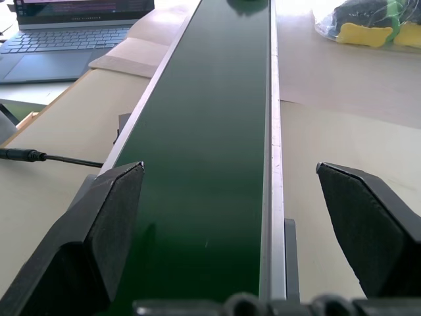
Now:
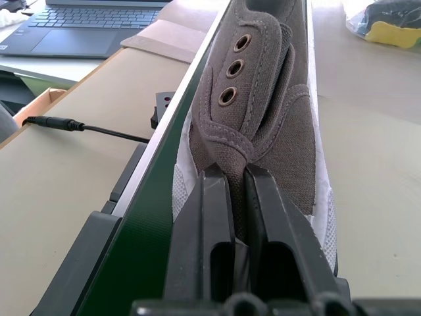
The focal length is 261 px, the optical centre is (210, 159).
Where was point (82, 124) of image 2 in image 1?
[43, 154]
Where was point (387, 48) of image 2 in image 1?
[358, 48]
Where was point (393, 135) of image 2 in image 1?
[366, 138]
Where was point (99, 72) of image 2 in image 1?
[66, 96]
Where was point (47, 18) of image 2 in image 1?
[21, 43]
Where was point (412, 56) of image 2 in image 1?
[383, 54]
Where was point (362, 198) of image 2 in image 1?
hidden
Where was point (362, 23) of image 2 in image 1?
[330, 26]
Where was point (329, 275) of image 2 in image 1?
on the gripper
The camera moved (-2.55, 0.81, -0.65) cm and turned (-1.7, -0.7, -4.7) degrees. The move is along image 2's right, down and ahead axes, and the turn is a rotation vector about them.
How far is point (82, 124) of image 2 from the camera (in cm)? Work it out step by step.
Match in image 1: (43, 154)
Lens distortion: small
Corrected for the turn = (43, 154) rotated by (1.7, 0.7, 4.7) degrees = (48, 133)
Shift in x = 48 - 82 = -34 px
Pixels from centre = 48 - 210 = -162 px
Depth = (focal length · move right - pixels from centre · move ahead) / shift = (261 · (-2.55) - (-162) · (-0.65)) / (-34) = (-665.55 - 105.3) / (-34) = -770.85 / (-34) = 22.7 cm
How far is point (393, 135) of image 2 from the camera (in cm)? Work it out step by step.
Match in image 1: (366, 138)
Lens distortion: small
Corrected for the turn = (366, 138) rotated by (1.7, 0.7, 4.7) degrees = (372, 143)
Shift in x = 372 - 393 = -21 px
Pixels from centre = 372 - 210 = 162 px
Depth = (focal length · move right - pixels from centre · move ahead) / shift = (261 · (-2.55) - 162 · (-0.65)) / (-21) = (-665.55 - (-105.3)) / (-21) = -560.25 / (-21) = 26.7 cm
